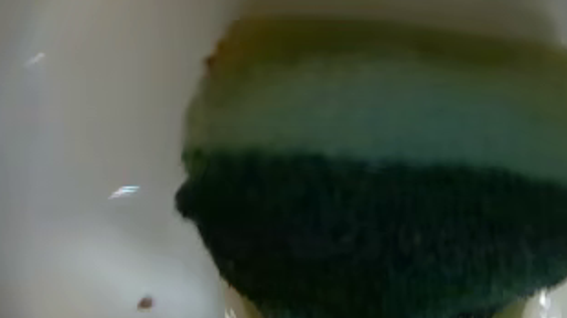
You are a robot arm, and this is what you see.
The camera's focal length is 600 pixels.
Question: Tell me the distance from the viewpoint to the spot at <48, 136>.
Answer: 9.9cm

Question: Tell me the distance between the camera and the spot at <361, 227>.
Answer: 8.5cm

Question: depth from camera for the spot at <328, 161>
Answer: 8.5cm

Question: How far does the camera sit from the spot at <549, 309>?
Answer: 10.1cm

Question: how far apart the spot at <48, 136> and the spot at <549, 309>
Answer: 8.9cm

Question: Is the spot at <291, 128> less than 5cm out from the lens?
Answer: no

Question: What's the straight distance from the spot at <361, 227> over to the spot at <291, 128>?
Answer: 1.7cm

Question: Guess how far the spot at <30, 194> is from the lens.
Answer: 10.2cm

